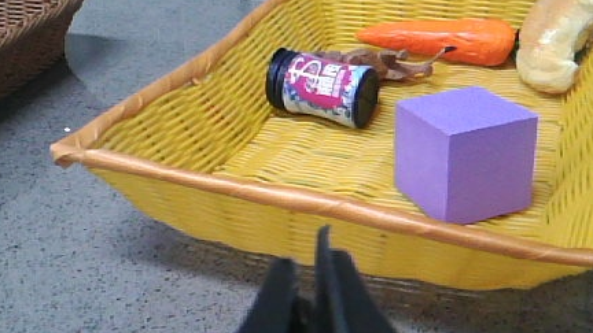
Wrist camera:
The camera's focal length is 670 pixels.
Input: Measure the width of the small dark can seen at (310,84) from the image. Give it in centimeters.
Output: Roughly 4.4 cm.
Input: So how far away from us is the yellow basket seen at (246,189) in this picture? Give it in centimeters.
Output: Its depth is about 32.5 cm.
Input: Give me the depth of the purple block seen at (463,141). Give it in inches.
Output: Its depth is about 14.6 in.
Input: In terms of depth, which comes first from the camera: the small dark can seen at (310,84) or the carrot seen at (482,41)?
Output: That's the small dark can.
